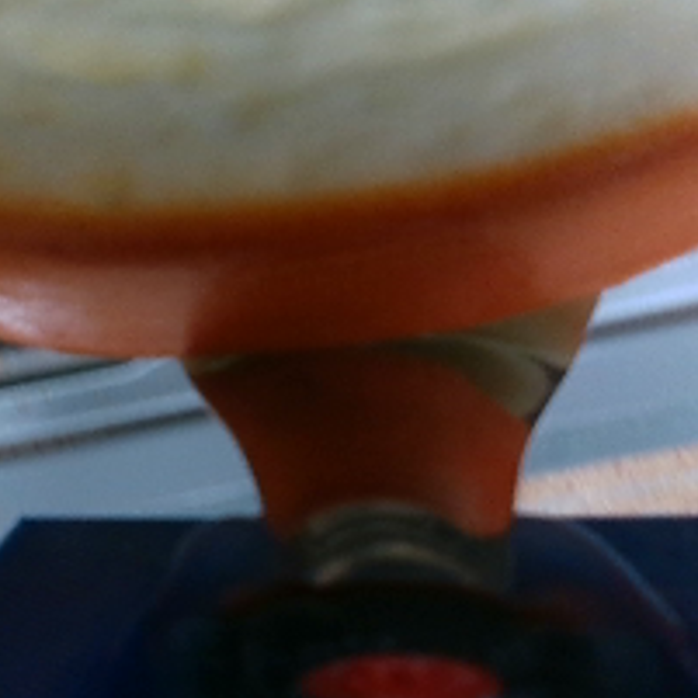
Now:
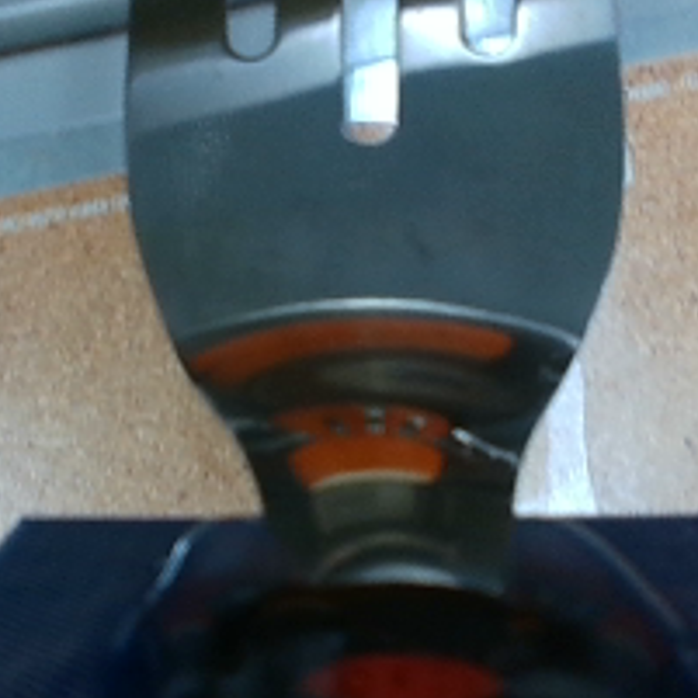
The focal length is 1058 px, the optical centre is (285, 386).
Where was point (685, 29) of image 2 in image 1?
out of view
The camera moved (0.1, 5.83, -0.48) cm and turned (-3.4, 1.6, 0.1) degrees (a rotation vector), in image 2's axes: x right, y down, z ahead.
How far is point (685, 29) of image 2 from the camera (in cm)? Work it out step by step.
Same point in image 1: out of view, so can't triangulate
Estimated depth ≈ 18.9 cm
